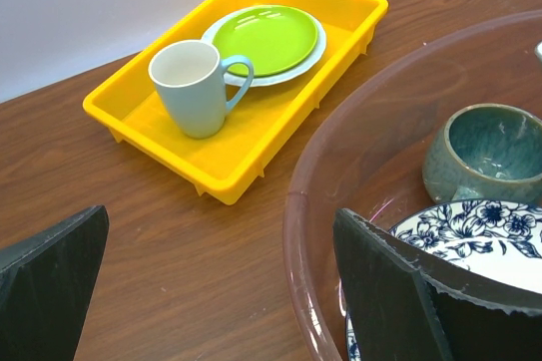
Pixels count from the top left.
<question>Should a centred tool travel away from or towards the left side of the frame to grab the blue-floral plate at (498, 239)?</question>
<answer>Away from</answer>
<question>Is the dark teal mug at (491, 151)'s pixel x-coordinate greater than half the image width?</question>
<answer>Yes</answer>
